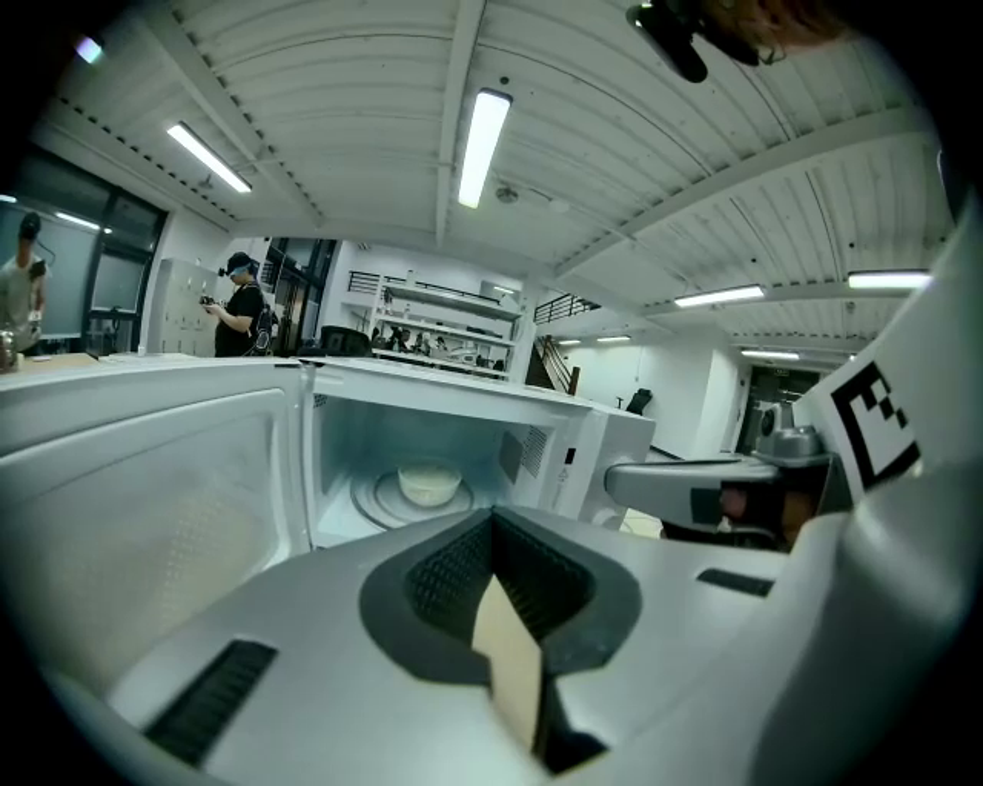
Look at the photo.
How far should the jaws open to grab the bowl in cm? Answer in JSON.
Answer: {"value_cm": 8.8}
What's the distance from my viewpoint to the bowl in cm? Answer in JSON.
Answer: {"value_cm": 32.9}
